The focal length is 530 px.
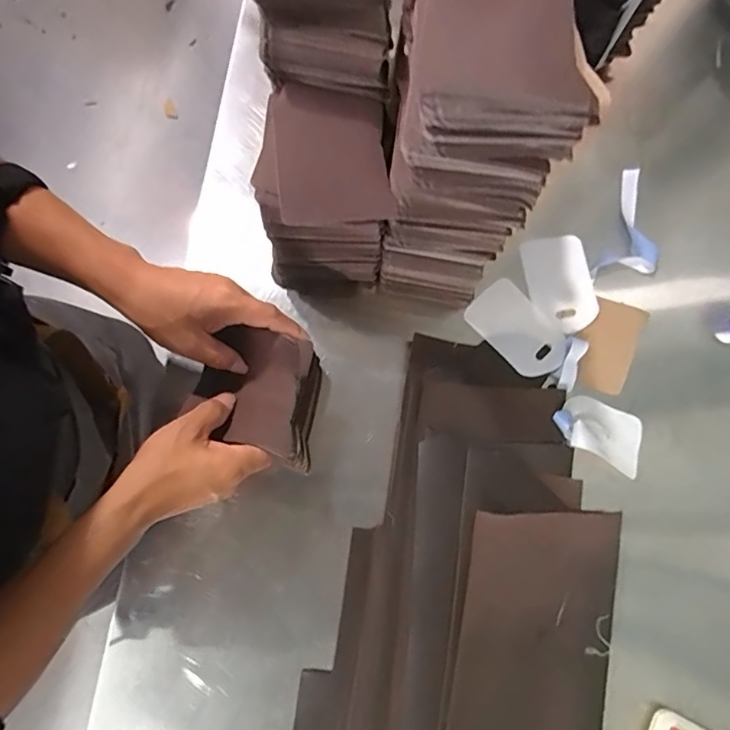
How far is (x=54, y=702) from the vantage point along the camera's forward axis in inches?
48.76

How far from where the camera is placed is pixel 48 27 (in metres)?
1.617

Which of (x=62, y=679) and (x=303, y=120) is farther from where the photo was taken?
(x=62, y=679)

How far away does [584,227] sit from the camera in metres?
0.634

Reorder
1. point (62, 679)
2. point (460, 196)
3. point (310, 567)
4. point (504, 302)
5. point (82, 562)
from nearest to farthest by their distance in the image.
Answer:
point (82, 562) → point (460, 196) → point (310, 567) → point (504, 302) → point (62, 679)

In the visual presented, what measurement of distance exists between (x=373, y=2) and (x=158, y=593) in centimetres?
53.8

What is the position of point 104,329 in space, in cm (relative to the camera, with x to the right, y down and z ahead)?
(-33.4, -4.5, 68.1)

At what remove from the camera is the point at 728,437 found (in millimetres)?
666

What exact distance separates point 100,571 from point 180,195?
4.320ft

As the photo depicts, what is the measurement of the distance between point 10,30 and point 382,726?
81.62 inches

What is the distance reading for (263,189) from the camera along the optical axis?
429mm

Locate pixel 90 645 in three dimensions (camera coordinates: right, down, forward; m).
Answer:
(-0.645, 0.659, 1.248)

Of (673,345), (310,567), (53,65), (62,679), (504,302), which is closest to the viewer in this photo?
(310,567)

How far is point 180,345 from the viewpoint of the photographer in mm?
418

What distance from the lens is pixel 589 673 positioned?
511mm

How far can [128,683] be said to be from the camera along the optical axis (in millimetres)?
495

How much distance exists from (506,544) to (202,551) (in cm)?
29.9

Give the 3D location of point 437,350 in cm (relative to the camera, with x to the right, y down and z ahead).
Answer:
(7.7, -1.6, 56.7)

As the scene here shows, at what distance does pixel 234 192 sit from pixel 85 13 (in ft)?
4.965

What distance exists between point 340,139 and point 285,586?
0.415 metres

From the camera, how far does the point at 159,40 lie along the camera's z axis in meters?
1.593

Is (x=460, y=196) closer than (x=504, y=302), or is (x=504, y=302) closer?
(x=460, y=196)

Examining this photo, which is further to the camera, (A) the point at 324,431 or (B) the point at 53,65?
(B) the point at 53,65
